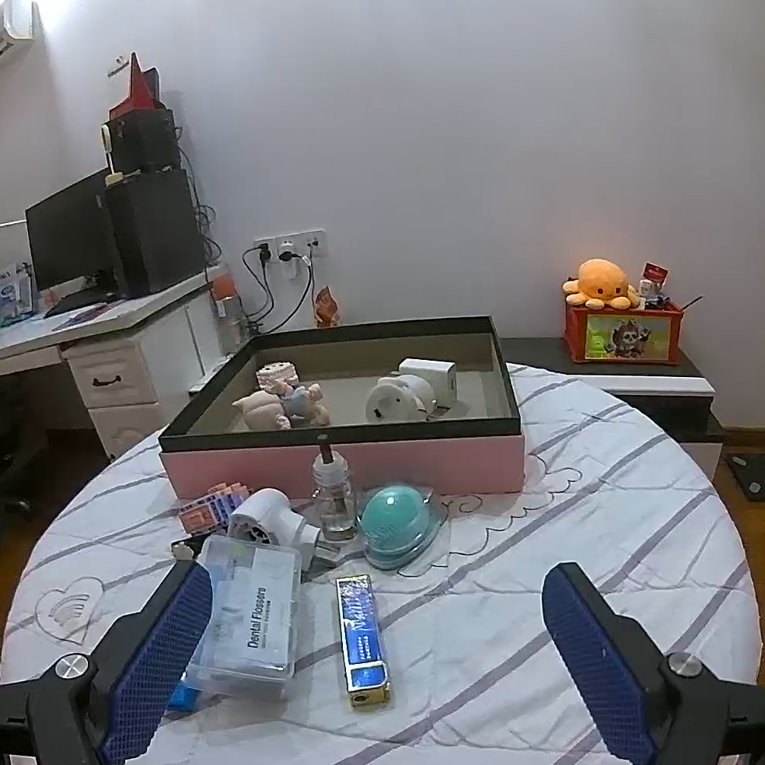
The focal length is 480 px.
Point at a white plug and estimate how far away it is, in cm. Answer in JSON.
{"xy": [267, 520], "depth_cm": 27.7}
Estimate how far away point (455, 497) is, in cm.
34.0
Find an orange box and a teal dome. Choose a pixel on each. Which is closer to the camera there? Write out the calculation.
Orange box: pixel (620, 333), depth: about 114.7 cm
Teal dome: pixel (399, 522), depth: about 29.4 cm
Compare the depths: 29.4 < 114.7
Answer: teal dome
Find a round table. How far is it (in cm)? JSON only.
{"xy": [461, 764], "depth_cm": 17.2}
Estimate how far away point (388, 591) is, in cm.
27.3
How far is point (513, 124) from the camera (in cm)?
110.1
